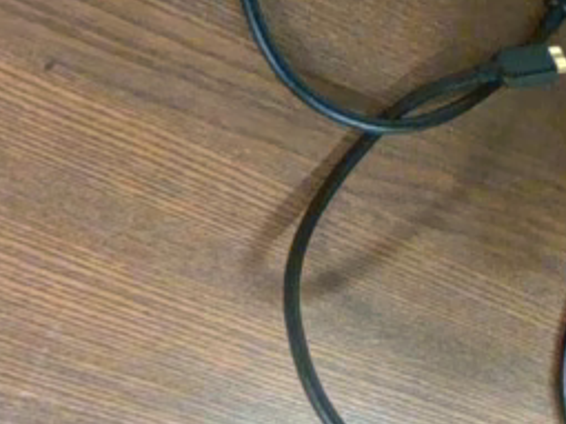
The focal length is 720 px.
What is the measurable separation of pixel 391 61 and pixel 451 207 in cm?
6.1

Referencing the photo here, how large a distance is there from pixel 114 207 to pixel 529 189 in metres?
0.159

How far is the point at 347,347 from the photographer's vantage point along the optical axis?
10.65 inches

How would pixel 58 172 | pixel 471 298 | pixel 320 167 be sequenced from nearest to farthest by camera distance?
pixel 58 172 < pixel 320 167 < pixel 471 298

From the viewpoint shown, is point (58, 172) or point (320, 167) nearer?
point (58, 172)

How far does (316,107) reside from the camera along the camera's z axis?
252 mm

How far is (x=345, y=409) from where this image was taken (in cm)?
27.4

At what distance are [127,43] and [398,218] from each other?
0.376 feet

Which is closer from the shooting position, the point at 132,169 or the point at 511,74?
the point at 132,169

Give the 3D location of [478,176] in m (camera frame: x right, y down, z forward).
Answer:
(0.076, -0.014, 0.276)

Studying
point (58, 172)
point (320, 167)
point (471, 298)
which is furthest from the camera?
point (471, 298)

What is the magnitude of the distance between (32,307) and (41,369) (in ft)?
0.068

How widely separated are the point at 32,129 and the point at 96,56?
0.100 feet

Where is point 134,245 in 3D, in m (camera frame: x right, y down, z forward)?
(-0.048, 0.010, 0.245)

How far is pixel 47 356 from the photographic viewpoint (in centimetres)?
24.3

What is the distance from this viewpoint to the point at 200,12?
0.789 ft

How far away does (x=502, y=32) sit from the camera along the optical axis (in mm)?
271

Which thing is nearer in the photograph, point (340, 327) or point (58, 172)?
point (58, 172)

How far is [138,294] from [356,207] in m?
0.082

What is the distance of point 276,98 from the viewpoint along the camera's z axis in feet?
0.824

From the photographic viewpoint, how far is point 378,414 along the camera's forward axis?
0.910 feet

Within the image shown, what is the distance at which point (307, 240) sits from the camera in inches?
10.22

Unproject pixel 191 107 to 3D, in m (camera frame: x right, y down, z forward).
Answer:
(-0.030, -0.035, 0.244)
